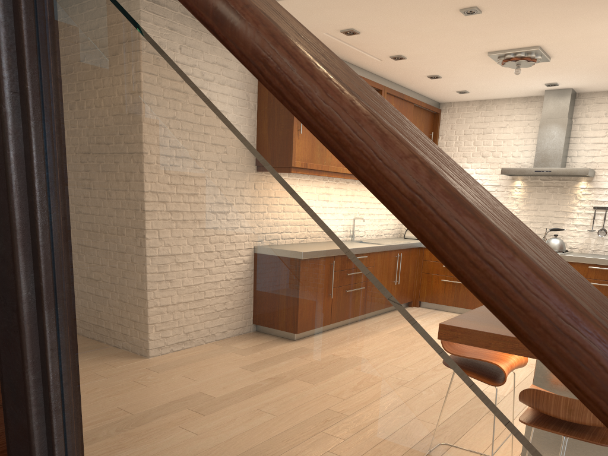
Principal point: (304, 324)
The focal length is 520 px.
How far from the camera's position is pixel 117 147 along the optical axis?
0.59 metres

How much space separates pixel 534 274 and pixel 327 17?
4456 millimetres

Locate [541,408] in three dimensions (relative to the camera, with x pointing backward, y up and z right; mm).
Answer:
(-1944, -317, 891)

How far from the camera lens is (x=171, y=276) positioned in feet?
1.87

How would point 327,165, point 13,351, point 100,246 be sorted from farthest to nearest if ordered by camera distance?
point 327,165, point 13,351, point 100,246

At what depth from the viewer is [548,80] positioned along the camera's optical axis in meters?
5.72

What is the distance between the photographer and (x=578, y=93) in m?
6.26

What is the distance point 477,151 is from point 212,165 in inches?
289

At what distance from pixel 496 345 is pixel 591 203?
5297 millimetres

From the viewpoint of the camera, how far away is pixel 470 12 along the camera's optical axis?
3.79 metres

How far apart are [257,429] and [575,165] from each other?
23.3 feet

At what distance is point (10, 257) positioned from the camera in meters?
0.71

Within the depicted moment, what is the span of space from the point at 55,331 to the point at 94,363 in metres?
0.10

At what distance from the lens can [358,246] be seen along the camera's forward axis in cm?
592

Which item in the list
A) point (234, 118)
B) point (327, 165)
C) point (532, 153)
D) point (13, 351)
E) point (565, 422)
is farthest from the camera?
point (532, 153)

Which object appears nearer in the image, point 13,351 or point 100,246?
point 100,246

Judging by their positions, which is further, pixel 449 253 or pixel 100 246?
pixel 100 246

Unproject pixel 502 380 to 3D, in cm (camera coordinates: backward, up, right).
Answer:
(-256, -28, 98)

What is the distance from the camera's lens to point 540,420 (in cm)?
205

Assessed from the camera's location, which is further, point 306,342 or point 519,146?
point 519,146

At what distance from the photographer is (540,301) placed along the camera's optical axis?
0.30m

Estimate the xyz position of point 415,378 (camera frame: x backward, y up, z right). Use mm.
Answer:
(-411, -43, 88)

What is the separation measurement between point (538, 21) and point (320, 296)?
14.9 ft
